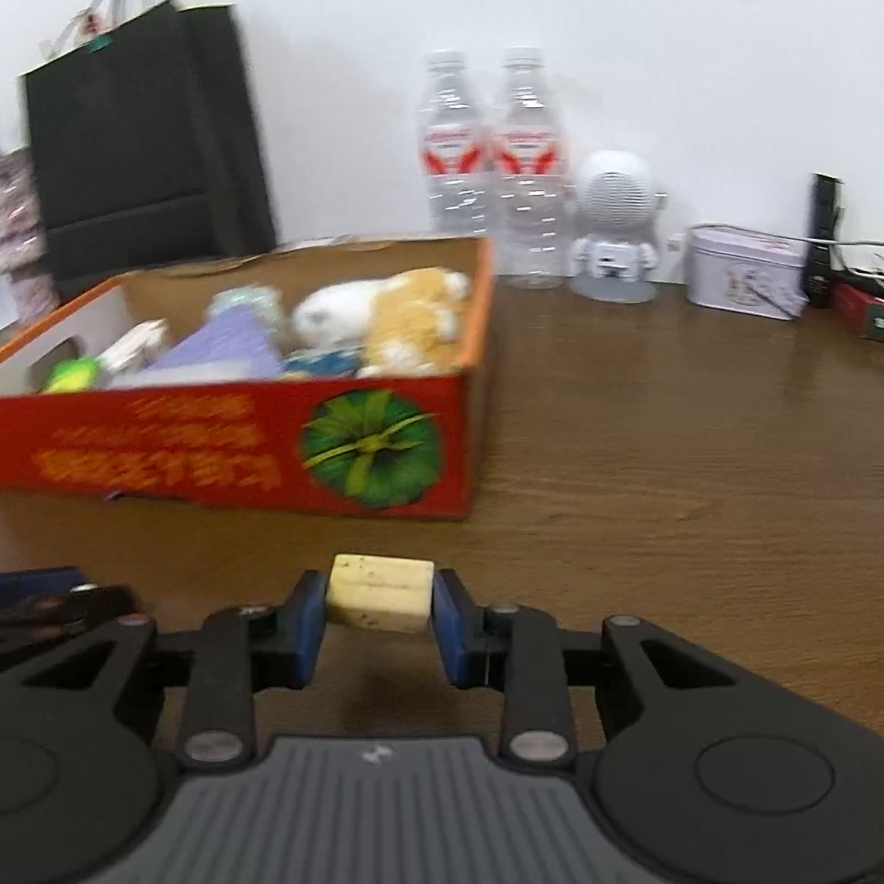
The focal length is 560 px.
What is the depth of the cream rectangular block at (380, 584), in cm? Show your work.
True size: about 1.8 cm
Edge pixels: (376, 630), (383, 556)
Size in the image = sqrt((383 - 376)^2 + (630 - 556)^2) = 74 px
Depth = focal length * true size / size in the image = 560 * 1.8 / 74 = 13.6 cm
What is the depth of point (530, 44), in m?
0.384
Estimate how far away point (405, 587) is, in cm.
12.8
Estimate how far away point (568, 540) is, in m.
0.213
